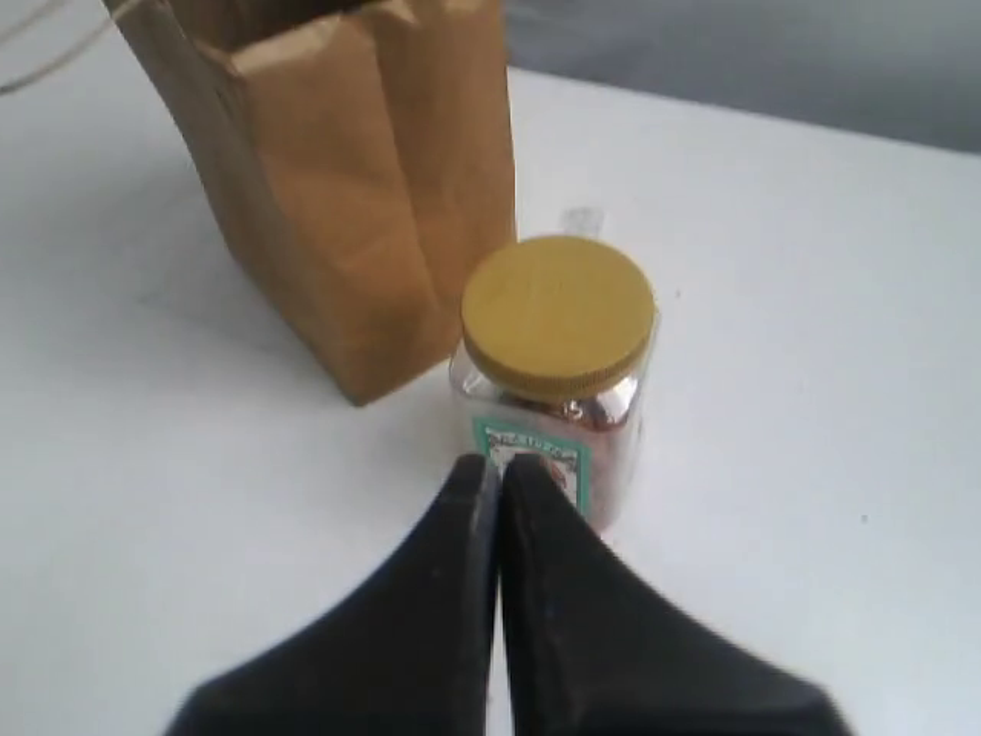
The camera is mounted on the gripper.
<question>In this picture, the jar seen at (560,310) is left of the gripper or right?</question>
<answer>right</answer>
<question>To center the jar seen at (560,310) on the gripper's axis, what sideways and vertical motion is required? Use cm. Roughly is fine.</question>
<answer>4cm right, 4cm down</answer>
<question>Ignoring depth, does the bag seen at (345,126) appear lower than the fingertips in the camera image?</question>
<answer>no</answer>
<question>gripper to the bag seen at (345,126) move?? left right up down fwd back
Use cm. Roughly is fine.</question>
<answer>7cm left, 4cm up, 28cm forward</answer>
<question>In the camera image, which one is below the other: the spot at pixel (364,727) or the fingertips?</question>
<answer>the spot at pixel (364,727)</answer>
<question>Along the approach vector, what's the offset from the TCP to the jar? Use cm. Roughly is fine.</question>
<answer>24cm</answer>
